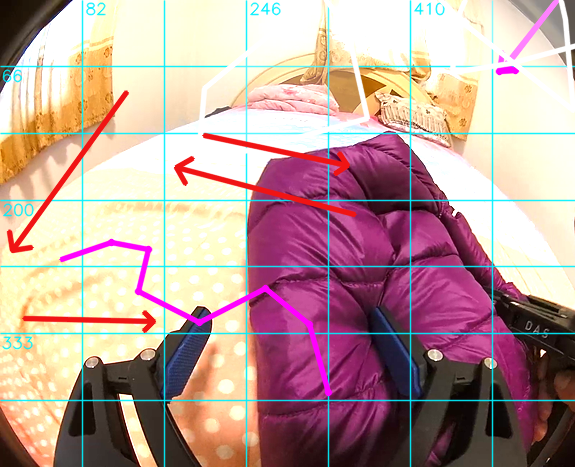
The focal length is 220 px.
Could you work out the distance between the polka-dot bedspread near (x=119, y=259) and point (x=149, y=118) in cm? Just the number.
177.6
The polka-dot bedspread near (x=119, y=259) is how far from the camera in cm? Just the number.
18.3
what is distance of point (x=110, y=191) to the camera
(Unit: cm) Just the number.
29.2
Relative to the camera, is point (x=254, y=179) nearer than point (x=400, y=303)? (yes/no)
no
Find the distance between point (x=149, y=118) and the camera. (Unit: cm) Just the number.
128.3
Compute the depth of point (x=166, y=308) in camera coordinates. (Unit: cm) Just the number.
15.2
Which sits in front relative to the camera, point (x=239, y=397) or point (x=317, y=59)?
point (x=239, y=397)
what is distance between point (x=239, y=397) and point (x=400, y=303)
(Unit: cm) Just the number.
11.1
